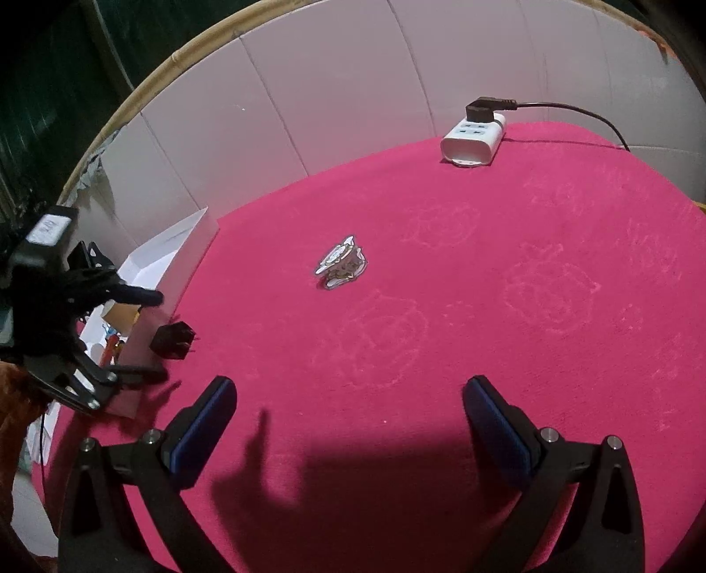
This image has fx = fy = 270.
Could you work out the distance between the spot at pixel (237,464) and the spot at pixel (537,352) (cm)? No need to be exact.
~17 cm
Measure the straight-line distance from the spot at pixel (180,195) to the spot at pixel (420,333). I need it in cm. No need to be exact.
~44 cm
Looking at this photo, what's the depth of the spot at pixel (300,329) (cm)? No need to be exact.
~17 cm
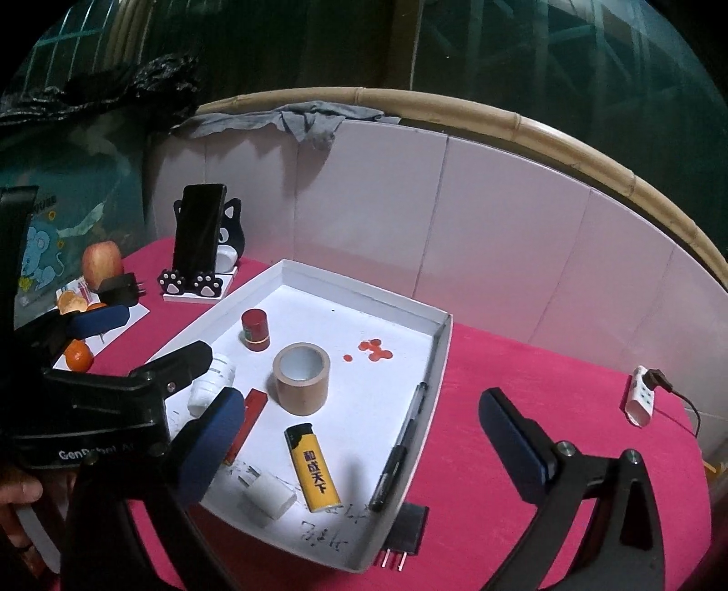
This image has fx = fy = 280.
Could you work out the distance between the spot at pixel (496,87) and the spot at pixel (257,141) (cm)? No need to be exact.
~41 cm
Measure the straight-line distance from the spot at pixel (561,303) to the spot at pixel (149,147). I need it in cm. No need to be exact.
~80 cm
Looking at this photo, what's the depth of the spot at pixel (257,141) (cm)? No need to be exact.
~34 cm
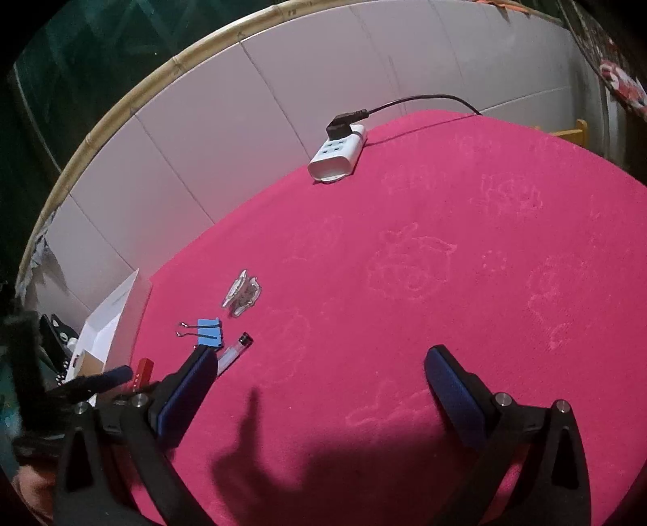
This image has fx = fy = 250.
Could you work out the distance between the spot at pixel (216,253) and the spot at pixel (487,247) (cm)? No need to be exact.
~31 cm
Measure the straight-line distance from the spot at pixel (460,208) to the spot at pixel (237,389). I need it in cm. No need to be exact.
~22 cm
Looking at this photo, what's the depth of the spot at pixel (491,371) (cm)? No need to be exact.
~10 cm
